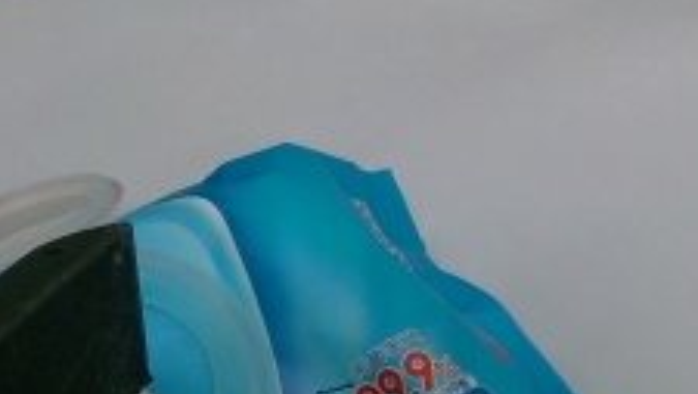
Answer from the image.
camera range to the spot at (299,293) - 6.3 in
d_depth(the spot at (376,370), the spot at (88,268)) - 2.7 in
shallower of the spot at (243,17) and the spot at (513,296) - the spot at (513,296)
distance camera to the spot at (525,23) - 13.0 in
camera depth of the spot at (255,116) - 11.7 in
